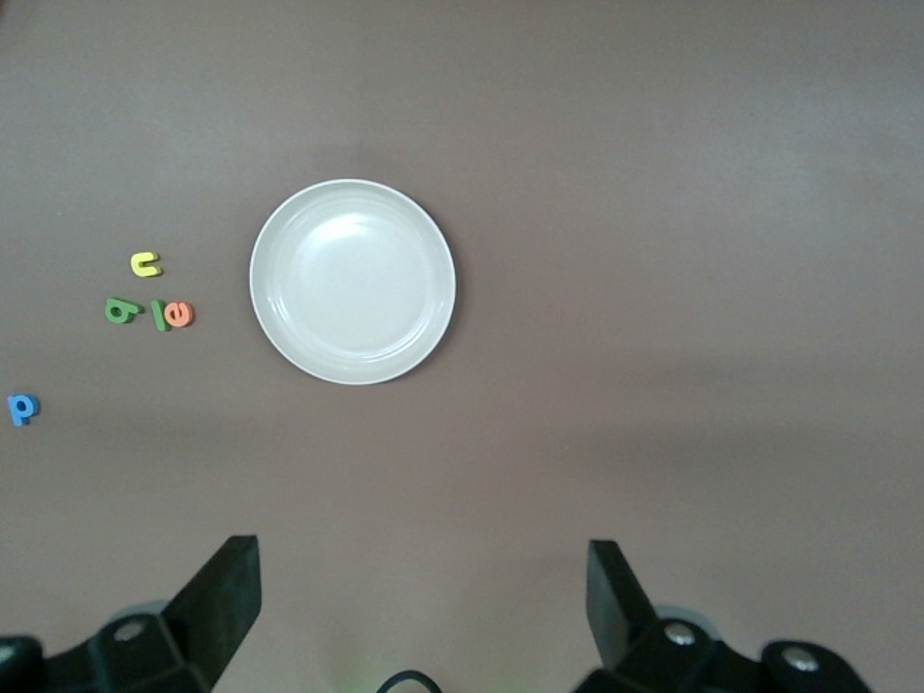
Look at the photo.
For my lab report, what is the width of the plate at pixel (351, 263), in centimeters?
Measured across, the plate at pixel (351, 263) comes to 19.7 cm.
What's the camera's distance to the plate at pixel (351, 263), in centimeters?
The camera is separated from the plate at pixel (351, 263) by 55.5 cm.
